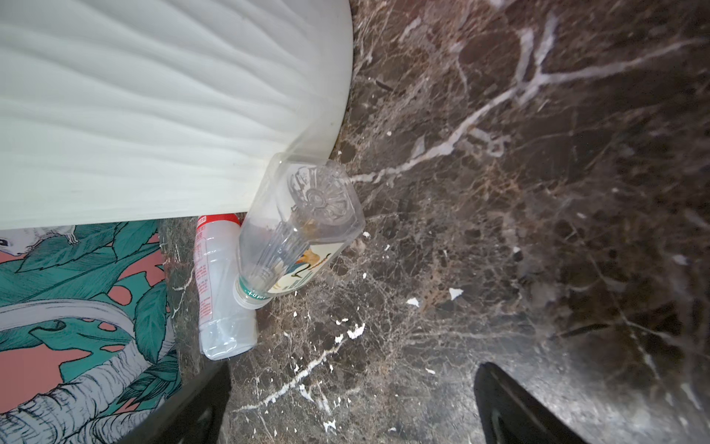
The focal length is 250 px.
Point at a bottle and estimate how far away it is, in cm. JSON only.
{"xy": [304, 219], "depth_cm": 14.7}
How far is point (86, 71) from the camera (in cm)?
9.0
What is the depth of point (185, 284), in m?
0.479
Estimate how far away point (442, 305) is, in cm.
15.1
